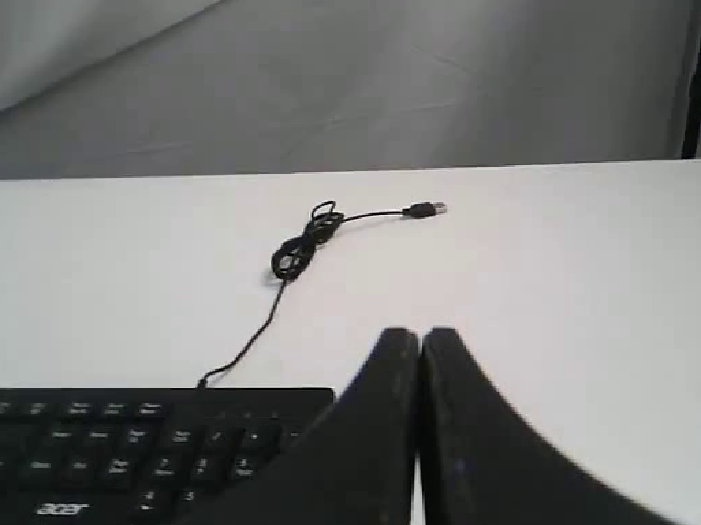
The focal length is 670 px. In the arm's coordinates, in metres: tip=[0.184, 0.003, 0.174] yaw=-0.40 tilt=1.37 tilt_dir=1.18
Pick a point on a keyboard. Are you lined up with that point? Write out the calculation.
Keyboard: at (81, 469)
Spot straight below the gripper: below the picture
Offset right in the picture ≈ -0.164 m
Offset up in the picture ≈ 0.131 m
Picture right, in the arm's axes = (cos(yaw), sin(yaw)) = (cos(-0.40), sin(-0.40)) = (0.921, -0.389)
Picture up, in the arm's axes = (-sin(yaw), cos(yaw)) = (0.389, 0.921)
Move = offset right × picture right + offset up × picture up = -0.164 × (0.921, -0.389) + 0.131 × (0.389, 0.921) = (-0.100, 0.184) m
Goal = tip + move = (0.184, 0.003) + (-0.100, 0.184) = (0.084, 0.187) m
Distance to move = √((-0.100)² + 0.184²) = 0.209 m
Lined up (within 0.02 m)? 0.209 ≥ 0.02, so no
